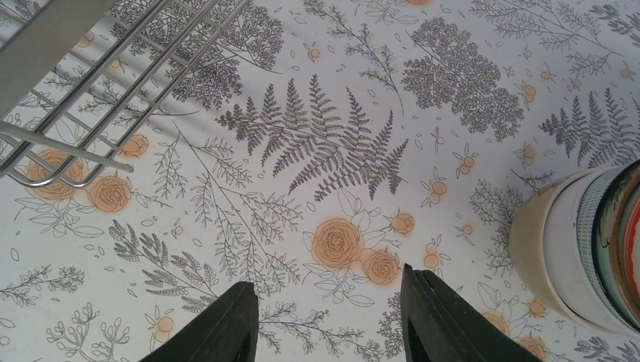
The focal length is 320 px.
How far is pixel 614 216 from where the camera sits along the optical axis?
0.169 m

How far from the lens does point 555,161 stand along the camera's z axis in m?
0.294

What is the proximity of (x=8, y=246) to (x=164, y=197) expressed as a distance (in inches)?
4.21

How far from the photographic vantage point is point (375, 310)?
25.4cm

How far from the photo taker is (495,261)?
0.273m

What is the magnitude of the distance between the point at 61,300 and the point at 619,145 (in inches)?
19.19

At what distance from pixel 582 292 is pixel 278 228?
0.663 feet

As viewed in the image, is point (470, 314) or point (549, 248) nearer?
point (470, 314)

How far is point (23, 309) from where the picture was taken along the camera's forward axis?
221mm

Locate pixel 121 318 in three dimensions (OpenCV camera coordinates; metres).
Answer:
(-0.142, 0.096, 0.228)

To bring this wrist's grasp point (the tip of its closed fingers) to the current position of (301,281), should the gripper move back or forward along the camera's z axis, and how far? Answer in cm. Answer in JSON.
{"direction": "forward", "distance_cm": 15.4}

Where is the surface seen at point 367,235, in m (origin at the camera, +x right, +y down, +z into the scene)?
(0.037, 0.042, 0.261)

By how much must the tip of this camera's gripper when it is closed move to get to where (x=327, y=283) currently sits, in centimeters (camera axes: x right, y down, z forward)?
(0.3, 4.3, 15.6)

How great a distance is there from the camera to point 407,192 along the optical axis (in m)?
0.270

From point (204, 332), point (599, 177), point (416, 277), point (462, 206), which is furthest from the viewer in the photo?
point (462, 206)

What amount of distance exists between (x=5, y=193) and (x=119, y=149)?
3.17 inches

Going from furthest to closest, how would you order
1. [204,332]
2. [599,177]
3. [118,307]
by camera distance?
[118,307] → [599,177] → [204,332]

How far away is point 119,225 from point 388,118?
8.91 inches

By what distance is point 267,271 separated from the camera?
24.7 cm

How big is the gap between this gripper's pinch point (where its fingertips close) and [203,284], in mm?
174

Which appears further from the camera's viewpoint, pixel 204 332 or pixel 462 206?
pixel 462 206

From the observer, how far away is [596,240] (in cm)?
17.7

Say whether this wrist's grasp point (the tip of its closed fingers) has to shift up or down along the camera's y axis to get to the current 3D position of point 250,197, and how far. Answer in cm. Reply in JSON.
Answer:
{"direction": "up", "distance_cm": 2.3}

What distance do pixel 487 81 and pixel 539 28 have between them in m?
0.084

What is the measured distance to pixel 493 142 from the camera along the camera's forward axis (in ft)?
0.943

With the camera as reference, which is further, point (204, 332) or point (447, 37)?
point (447, 37)

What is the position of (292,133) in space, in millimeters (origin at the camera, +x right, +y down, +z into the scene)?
(-23, -41, 263)
